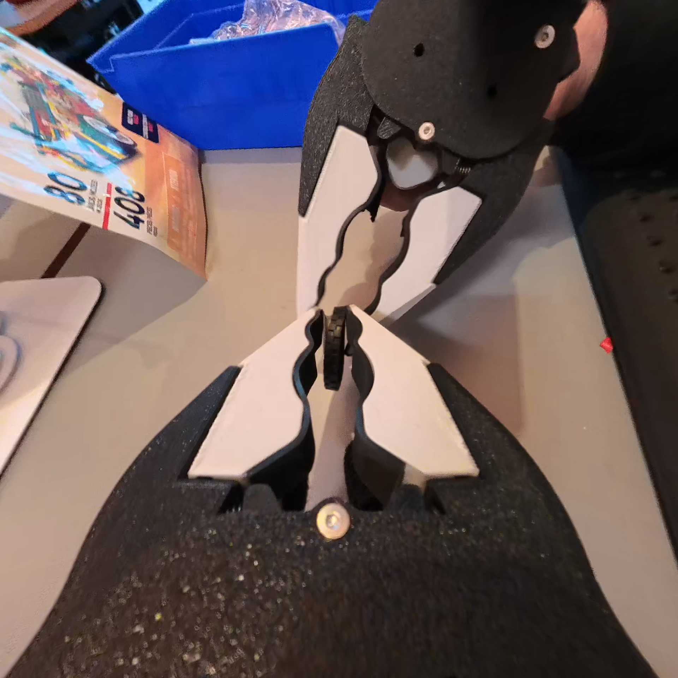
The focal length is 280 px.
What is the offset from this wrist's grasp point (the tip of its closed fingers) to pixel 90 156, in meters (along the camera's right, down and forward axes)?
(-0.203, -0.133, 0.080)

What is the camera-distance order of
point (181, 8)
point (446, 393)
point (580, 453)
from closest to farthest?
point (446, 393)
point (580, 453)
point (181, 8)

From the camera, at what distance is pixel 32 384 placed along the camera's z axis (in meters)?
0.24

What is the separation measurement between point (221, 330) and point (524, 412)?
226 mm

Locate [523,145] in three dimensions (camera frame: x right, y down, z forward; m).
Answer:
(0.073, -0.077, 0.113)

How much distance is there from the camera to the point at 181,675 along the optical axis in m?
0.04

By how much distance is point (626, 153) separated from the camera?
0.19 metres

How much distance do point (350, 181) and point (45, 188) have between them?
205mm

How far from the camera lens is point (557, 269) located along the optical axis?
209 millimetres

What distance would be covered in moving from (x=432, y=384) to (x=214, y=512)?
0.211ft

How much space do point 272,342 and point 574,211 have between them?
26.1cm

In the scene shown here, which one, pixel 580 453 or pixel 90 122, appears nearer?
pixel 580 453

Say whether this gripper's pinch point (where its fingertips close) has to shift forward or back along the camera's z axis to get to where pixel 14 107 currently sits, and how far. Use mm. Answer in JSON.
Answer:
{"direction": "forward", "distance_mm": 56}

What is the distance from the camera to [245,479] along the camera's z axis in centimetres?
6.2

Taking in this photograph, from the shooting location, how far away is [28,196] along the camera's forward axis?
0.17 meters

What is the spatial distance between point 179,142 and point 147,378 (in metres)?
0.30

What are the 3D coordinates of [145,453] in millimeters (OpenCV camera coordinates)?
(-46, 27, 67)

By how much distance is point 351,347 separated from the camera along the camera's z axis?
0.434 feet

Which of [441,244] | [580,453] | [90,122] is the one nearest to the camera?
[441,244]

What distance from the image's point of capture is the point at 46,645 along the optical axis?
0.135 feet

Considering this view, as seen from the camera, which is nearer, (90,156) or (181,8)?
(90,156)

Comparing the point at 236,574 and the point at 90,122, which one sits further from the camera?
the point at 90,122

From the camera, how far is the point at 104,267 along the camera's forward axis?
30.4cm

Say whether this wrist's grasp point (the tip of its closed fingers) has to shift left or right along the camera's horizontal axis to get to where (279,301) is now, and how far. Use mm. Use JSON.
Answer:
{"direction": "left", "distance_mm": 50}

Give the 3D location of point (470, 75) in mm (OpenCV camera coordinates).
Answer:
(48, -96, 103)

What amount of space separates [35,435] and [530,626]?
321 millimetres

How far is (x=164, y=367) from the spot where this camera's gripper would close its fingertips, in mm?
167
